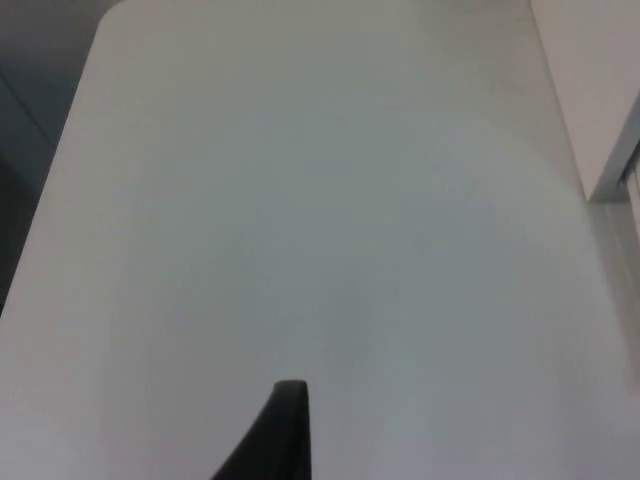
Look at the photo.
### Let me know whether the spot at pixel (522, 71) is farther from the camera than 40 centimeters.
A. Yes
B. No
A

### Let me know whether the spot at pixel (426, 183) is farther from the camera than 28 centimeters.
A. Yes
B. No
A

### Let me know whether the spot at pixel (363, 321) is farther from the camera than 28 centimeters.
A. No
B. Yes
B

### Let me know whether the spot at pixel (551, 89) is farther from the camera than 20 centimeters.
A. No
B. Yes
B

